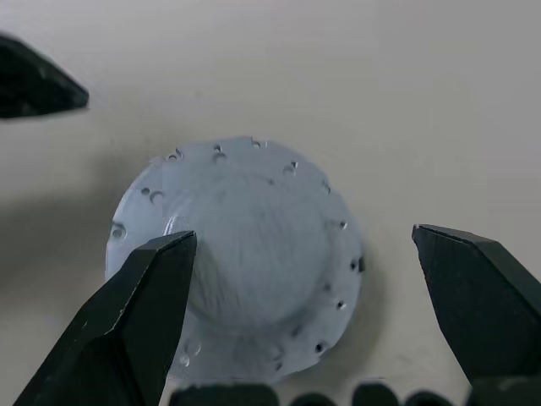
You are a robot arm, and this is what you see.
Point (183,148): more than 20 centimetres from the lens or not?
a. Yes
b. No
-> b
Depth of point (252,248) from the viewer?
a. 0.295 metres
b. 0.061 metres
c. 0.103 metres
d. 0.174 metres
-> c
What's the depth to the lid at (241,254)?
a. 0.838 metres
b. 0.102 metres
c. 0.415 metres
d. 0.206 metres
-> b
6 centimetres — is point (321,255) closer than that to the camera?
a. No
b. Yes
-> a
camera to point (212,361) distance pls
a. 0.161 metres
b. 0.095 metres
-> b
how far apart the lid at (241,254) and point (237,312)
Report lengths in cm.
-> 1.7 centimetres.
